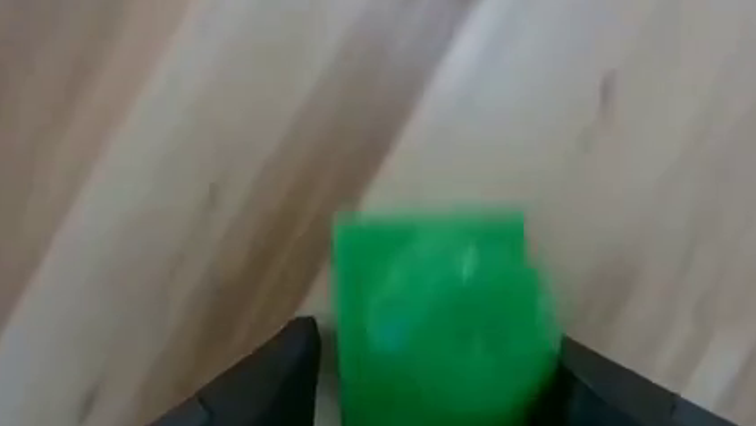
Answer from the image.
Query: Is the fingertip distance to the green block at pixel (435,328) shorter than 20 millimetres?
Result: nope
